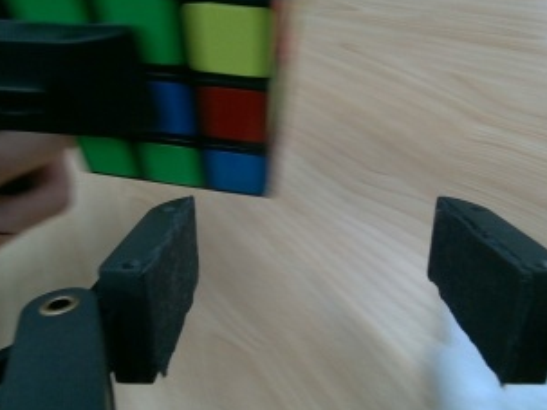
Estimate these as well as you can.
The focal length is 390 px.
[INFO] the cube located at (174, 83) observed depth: 3.5 inches
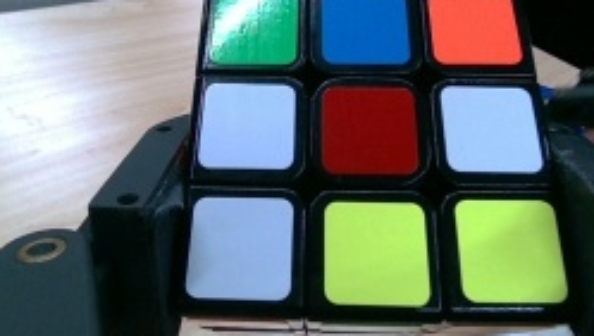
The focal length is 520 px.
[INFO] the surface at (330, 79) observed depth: 3.5 inches
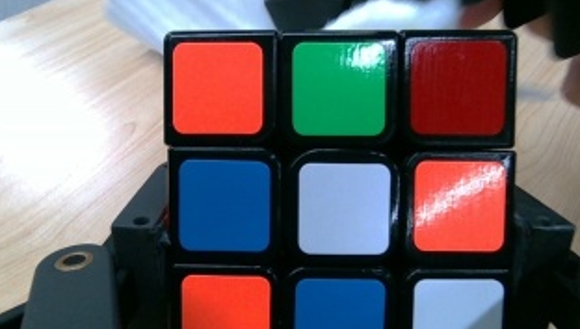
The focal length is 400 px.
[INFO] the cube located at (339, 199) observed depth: 2.9 inches
